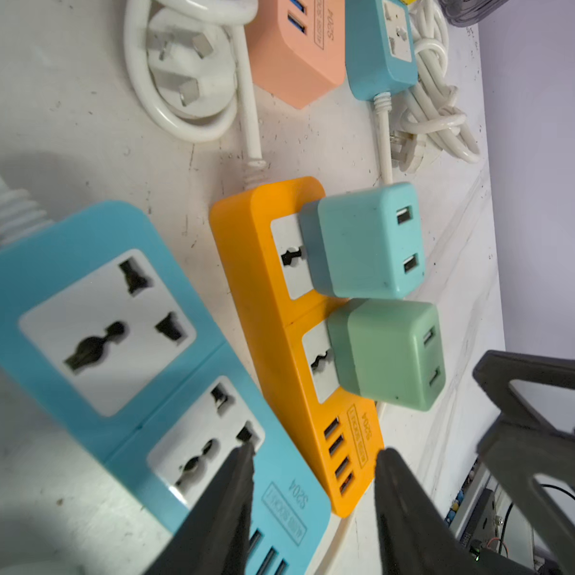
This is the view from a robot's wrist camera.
Name the side of the light-blue USB plug at pixel (369, 242) where the blue strip at pixel (91, 329) is, left or right.
Left.
If image x increased to the left instead, would the x of the blue strip at pixel (91, 329) minus the x of the light-blue USB plug at pixel (369, 242) be negative or positive?
Positive.
